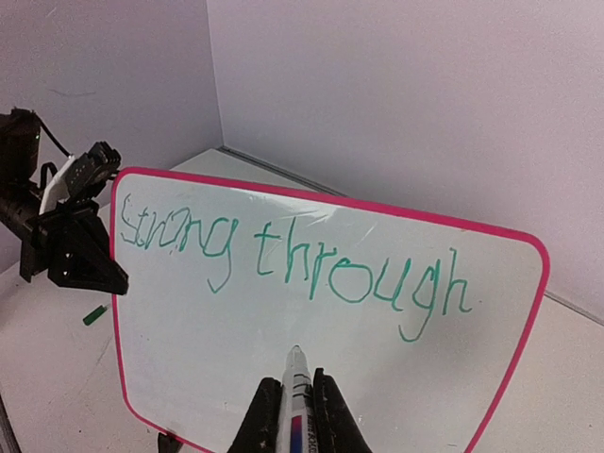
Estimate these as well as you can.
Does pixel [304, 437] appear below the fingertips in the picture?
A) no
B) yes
B
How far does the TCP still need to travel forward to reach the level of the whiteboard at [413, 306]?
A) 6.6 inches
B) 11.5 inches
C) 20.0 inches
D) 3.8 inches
D
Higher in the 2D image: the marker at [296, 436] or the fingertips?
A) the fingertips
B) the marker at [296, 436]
A
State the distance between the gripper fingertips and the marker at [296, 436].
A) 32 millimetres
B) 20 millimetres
A
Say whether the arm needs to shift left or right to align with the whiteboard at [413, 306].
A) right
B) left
A
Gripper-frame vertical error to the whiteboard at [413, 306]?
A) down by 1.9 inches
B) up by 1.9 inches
A
